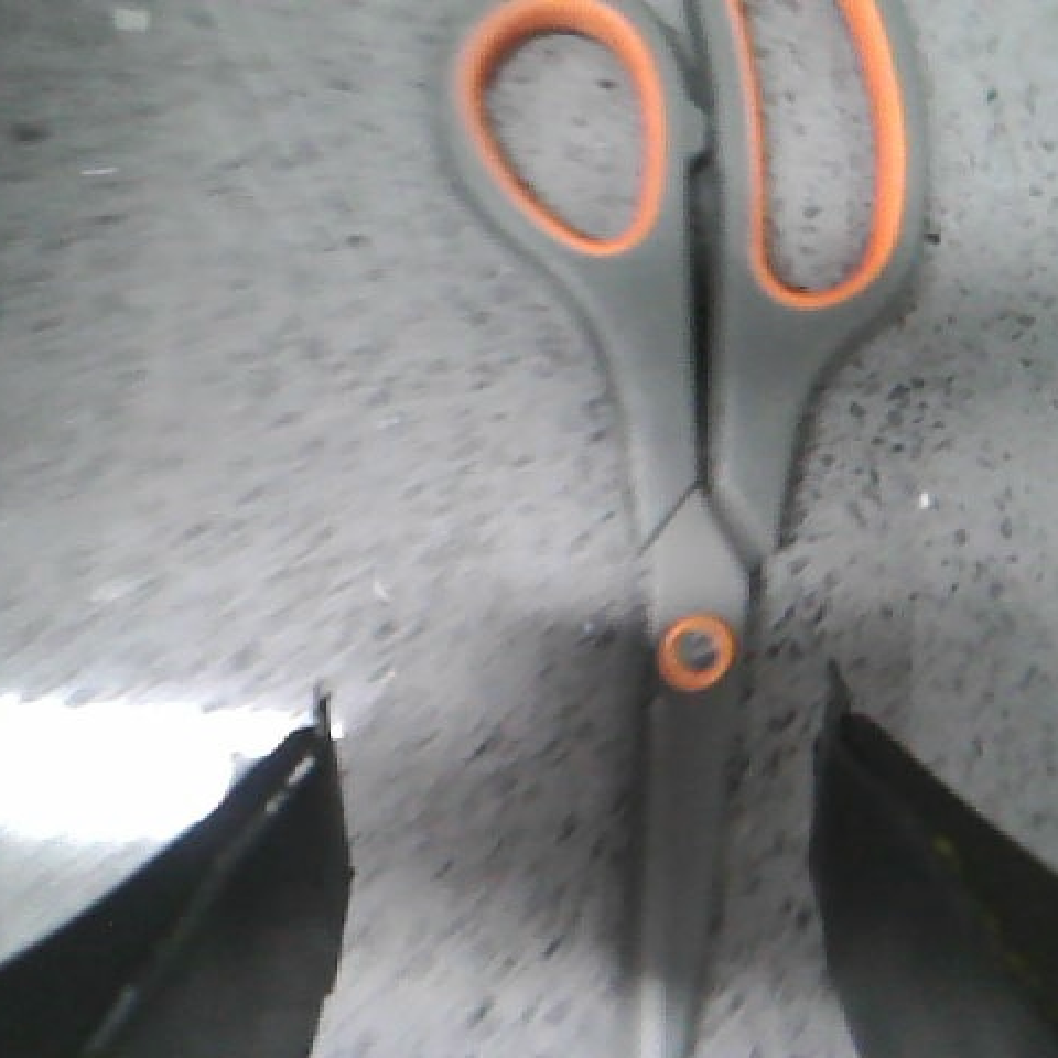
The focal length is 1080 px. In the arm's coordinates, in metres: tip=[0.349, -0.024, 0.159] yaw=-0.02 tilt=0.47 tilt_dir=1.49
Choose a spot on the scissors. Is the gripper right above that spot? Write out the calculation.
Scissors: at (715, 347)
Where the gripper would land: (573, 742)
Gap right in the image: about 0.024 m
Gap up in the image: about 0.061 m
Image right, in the arm's axes = (cos(yaw), sin(yaw)) = (cos(-0.02), sin(-0.02)) = (1.000, -0.020)
Image up, in the arm's axes = (-sin(yaw), cos(yaw)) = (0.020, 1.000)
Move = gap right * image right + gap up * image up = 0.024 * (1.000, -0.020) + 0.061 * (0.020, 1.000) = (0.025, 0.061) m
New position = tip + move = (0.349, -0.024) + (0.025, 0.061) = (0.374, 0.037) m
Distance to move = sqrt(0.025^2 + 0.061^2) = 0.066 m
Lined up (within 0.02 m)? 0.066 >= 0.02, so no
